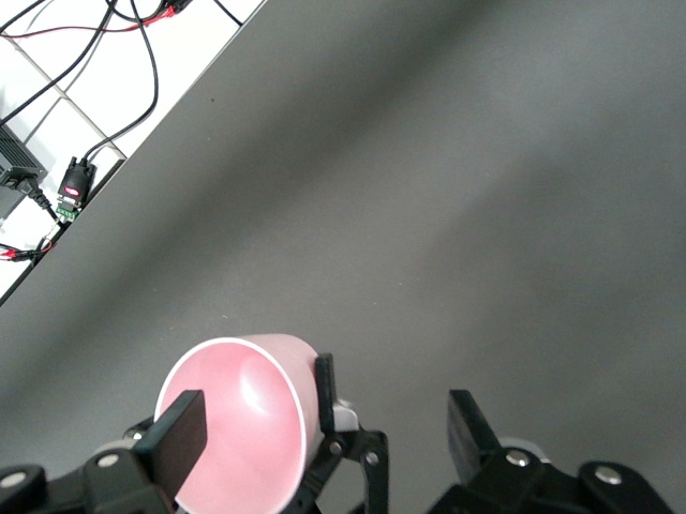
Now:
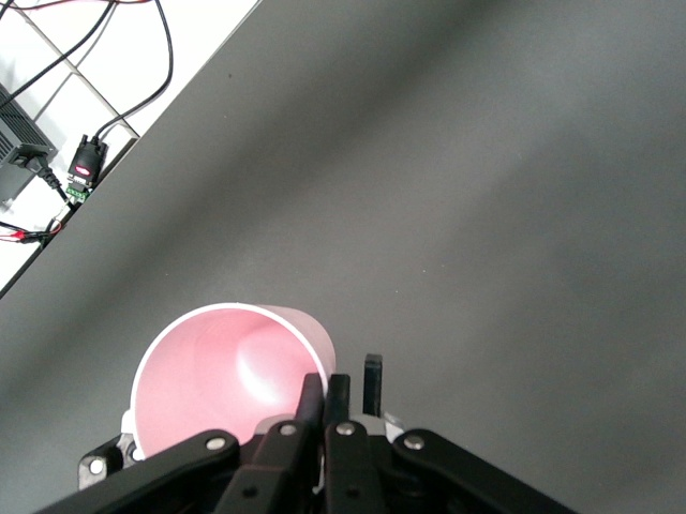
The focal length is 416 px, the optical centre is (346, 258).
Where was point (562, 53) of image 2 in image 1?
[524, 77]
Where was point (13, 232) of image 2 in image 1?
[4, 251]
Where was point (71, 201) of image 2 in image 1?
[61, 220]
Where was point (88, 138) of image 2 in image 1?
[77, 160]
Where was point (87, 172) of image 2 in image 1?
[76, 193]
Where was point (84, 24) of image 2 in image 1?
[72, 51]
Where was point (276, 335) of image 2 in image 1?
[246, 355]
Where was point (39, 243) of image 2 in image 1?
[30, 261]
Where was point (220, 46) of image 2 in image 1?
[202, 72]
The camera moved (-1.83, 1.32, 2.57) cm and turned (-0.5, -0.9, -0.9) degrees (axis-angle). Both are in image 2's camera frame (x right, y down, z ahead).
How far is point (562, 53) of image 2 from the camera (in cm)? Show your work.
Match in image 1: (524, 77)
Lens distortion: small
Corrected for the turn = (524, 77) rotated by (0.5, 0.9, 0.9) degrees = (535, 74)
Disparity in x = 535 − 562 = -27 px
Pixels from centre = 535 − 346 = 189 px
Depth = (focal length × move right − pixels from centre × move ahead) / disparity = (416 × (-1.83) − 189 × 2.57) / (-27) = (-761.28 − 485.73) / (-27) = -1247.01 / (-27) = 46.2 cm
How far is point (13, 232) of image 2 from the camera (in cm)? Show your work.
Match in image 1: (4, 251)
Lens distortion: small
Corrected for the turn = (4, 251) rotated by (0.5, 0.9, 0.9) degrees = (15, 242)
Disparity in y = 242 − 232 = 10 px
Pixels from centre = 242 − 258 = -16 px
Depth = (focal length × move down − pixels from centre × move ahead) / disparity = (416 × 1.32 − (-16) × 2.57) / 10 = (549.12 − (-41.12)) / 10 = 590.24 / 10 = 59.0 cm
